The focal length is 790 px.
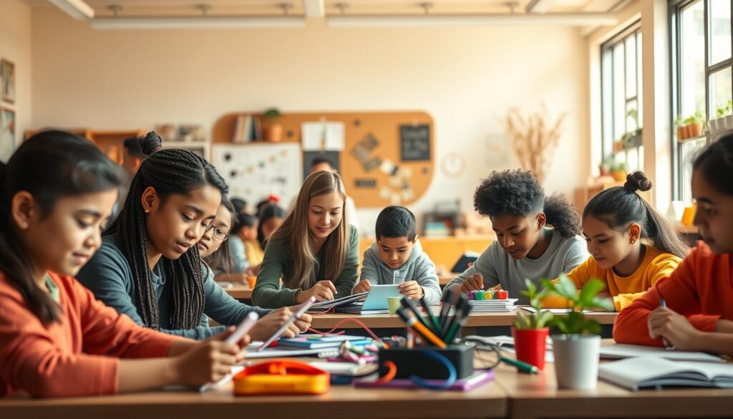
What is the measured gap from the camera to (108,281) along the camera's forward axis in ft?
6.01

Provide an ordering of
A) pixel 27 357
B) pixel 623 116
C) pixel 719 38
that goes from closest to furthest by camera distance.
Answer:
pixel 27 357, pixel 719 38, pixel 623 116

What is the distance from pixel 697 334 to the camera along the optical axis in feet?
5.32

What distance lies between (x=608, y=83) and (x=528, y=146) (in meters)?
0.97

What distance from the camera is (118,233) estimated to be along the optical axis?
6.57 feet

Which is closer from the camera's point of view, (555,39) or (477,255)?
(477,255)

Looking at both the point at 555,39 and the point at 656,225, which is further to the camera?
the point at 555,39

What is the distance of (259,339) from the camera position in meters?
1.85

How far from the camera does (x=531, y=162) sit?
7.54 metres

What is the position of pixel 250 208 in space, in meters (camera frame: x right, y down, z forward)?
(-1.12, -0.01, 7.70)

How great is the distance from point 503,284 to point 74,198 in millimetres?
2345

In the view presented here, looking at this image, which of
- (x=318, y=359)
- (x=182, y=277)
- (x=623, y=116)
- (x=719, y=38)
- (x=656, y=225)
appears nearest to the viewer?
(x=318, y=359)

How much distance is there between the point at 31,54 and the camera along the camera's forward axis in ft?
25.3

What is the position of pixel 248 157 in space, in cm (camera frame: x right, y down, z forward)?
(-115, -51, 772)

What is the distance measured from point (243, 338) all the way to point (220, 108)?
6528mm

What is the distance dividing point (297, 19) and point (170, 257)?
4798 millimetres

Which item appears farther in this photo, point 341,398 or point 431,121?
point 431,121

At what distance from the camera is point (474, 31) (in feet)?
25.5

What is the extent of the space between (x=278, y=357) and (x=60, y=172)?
63cm

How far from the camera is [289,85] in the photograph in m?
7.73

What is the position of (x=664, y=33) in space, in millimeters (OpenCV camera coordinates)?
(2295, -1355, 6105)

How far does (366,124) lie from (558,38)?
6.82 feet

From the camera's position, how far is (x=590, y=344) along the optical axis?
1306 mm
